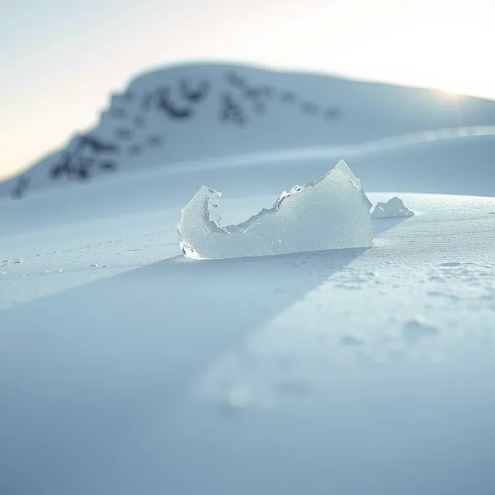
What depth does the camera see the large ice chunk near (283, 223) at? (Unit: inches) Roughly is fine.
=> Approximately 46 in.
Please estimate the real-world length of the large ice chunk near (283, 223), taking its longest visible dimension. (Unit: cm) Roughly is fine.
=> Approximately 30 cm.
